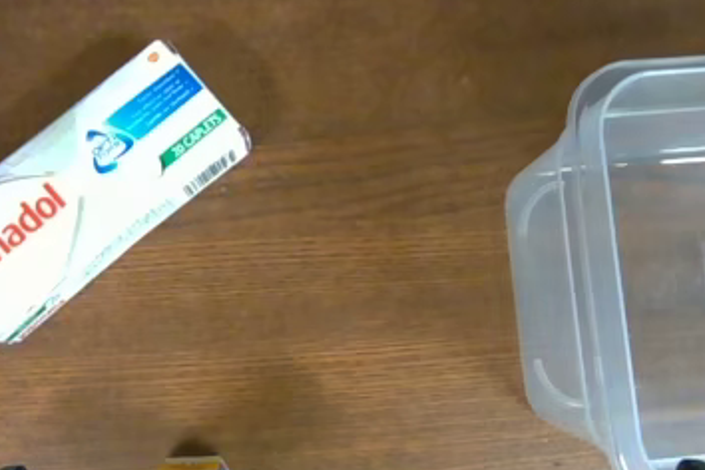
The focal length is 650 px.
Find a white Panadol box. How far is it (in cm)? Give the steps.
Location: (40, 226)
Opposite edges: (34, 138), (125, 249)
Apparent span = √((125 − 34)² + (249 − 138)²) = 144 px
True span ≈ 5.2 cm
Depth = focal length × true span / apparent span = 650 × 5.2 / 144 = 23.5 cm
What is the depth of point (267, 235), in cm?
27.3
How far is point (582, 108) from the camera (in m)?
0.192
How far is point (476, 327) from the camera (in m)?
0.280
